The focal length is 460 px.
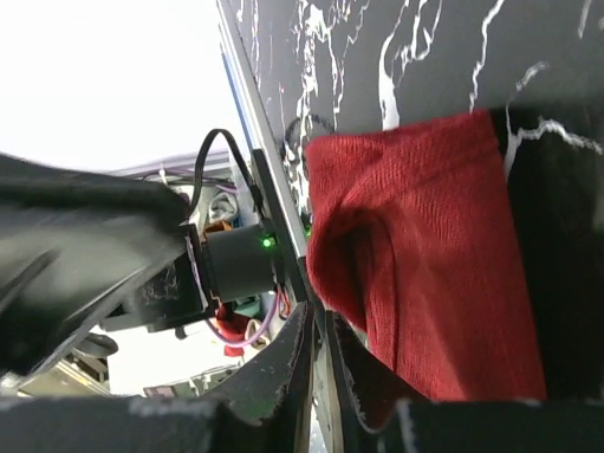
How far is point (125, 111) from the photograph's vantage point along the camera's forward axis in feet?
2.152

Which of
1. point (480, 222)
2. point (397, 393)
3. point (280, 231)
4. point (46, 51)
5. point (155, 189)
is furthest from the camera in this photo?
point (46, 51)

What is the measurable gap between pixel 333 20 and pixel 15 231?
145 mm

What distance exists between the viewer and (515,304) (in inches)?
3.92

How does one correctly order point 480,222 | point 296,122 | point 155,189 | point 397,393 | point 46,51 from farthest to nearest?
point 46,51, point 296,122, point 155,189, point 480,222, point 397,393

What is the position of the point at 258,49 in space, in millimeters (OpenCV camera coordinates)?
(-33, -136, 366)

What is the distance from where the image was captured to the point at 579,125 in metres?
0.085

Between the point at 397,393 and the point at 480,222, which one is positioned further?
the point at 480,222

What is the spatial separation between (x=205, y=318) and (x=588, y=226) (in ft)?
1.078

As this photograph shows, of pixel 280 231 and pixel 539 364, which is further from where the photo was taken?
pixel 280 231

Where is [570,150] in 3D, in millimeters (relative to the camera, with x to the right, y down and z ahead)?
(52, -15, 88)

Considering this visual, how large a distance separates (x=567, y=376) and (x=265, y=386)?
69 millimetres

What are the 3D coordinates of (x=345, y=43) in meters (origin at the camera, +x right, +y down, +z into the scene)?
(0.018, -0.074, 0.192)

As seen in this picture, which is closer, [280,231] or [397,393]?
[397,393]

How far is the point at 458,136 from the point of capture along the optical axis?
101 mm

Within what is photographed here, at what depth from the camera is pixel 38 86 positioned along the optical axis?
0.585 meters

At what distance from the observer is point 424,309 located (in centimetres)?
11.9

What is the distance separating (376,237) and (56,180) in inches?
3.79

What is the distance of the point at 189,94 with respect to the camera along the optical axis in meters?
0.659

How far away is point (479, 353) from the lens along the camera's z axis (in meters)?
0.104

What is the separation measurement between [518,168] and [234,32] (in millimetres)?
423

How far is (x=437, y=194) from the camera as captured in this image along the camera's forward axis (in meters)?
0.102
